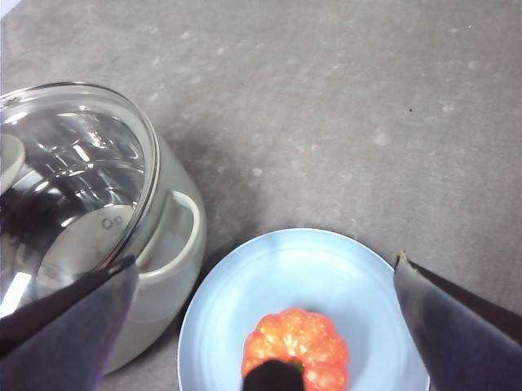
To drag the pumpkin across to the steamer, does it go up or down in the image?
Up.
If the goal is to move the gripper toward the steamer, is the correct sideways direction left or right?
Left.
The pumpkin won't move. To reach it, does the blue plate located at (286,268) go up or down in the image?
Down.
Which way — right or left — should the gripper move to back off from the pumpkin?
Left.
To get to the blue plate located at (286,268) in this view, which way must the steamer slide, left or right?
Right.
Seen from the camera, does the steamer appear farther or closer than the blue plate located at (286,268)?
Closer.
